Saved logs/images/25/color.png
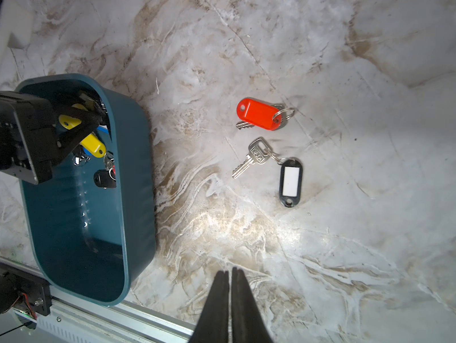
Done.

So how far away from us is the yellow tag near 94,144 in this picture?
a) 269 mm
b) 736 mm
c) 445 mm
a)
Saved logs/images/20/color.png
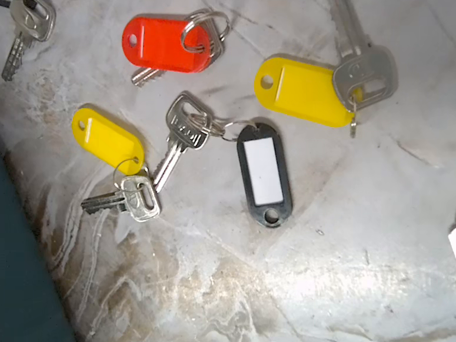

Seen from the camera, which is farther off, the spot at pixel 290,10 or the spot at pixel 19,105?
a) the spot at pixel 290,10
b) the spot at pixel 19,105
b)
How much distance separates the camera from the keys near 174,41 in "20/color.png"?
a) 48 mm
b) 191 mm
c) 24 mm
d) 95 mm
b)
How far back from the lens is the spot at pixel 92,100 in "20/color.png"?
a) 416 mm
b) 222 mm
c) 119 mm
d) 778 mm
b)
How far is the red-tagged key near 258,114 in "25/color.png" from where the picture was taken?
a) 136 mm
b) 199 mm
b)
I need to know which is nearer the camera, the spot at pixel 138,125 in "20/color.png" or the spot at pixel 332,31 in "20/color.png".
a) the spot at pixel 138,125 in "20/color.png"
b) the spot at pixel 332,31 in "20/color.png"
b)
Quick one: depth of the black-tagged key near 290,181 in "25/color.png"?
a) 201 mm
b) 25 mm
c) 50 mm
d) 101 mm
a)
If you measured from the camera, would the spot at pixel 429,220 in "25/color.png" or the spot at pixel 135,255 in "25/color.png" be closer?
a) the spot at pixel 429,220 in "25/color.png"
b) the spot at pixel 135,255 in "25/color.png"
a)
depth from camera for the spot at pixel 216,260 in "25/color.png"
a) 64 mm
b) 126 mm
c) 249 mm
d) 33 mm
c)
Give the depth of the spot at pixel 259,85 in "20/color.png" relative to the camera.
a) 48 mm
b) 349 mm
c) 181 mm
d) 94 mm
c)
